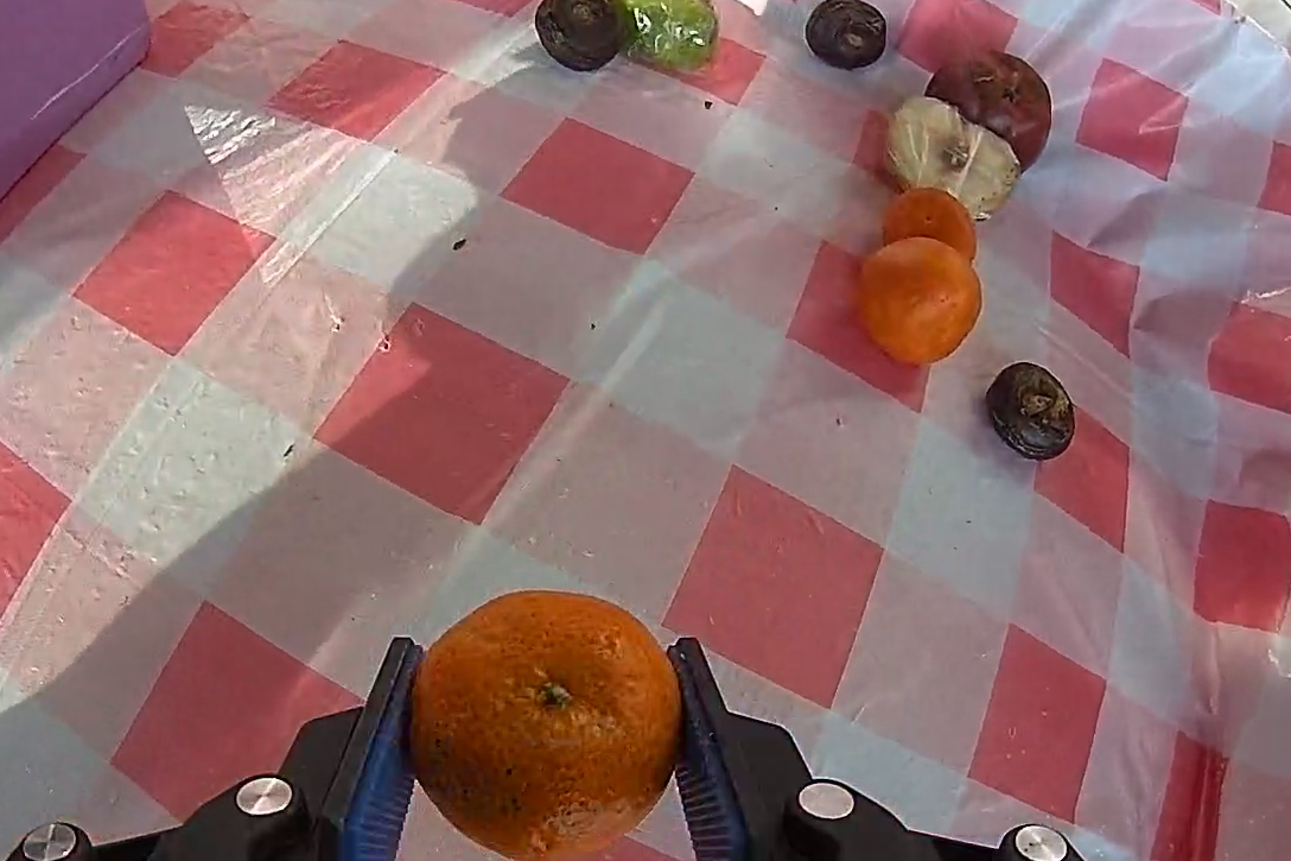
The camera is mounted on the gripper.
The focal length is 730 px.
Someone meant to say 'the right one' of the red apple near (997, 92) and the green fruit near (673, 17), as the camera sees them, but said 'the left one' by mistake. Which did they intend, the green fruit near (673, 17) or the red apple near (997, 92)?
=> the red apple
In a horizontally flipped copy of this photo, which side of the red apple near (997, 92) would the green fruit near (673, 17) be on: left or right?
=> right
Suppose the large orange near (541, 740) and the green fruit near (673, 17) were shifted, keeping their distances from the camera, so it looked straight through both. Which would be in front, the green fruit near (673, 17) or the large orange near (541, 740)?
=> the large orange
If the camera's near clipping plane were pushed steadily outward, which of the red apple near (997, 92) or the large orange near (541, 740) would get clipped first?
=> the large orange
